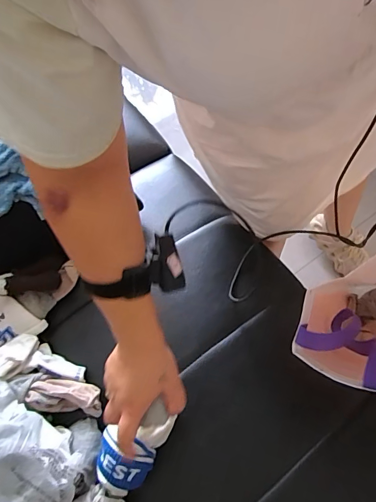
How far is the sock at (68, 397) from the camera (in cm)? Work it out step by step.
Edge pixels: (24, 397), (101, 405)
True size ≈ 11.3 cm
Size in pixels = sqrt((101 - 24)^2 + (405 - 397)^2) = 77 px
Focal length ≈ 390 px
Depth = focal length * true size / size in pixels = 390 * 11.3 / 77 = 57.2 cm
